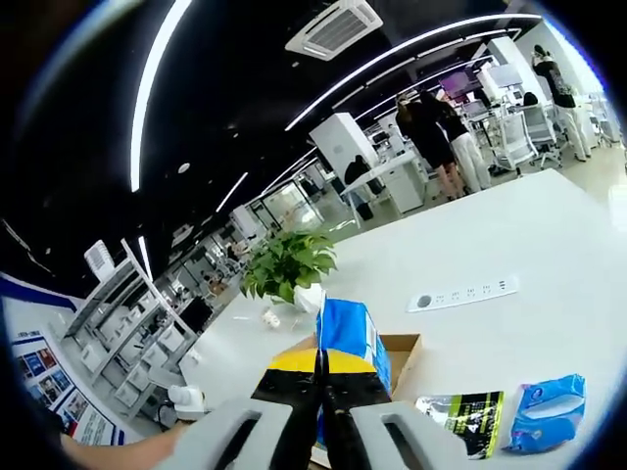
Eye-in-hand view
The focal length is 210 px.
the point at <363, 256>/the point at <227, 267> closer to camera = point at <363, 256>
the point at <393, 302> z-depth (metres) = 0.56
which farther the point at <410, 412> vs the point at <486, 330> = point at <486, 330>
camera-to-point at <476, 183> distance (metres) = 2.05
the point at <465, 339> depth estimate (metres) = 0.31
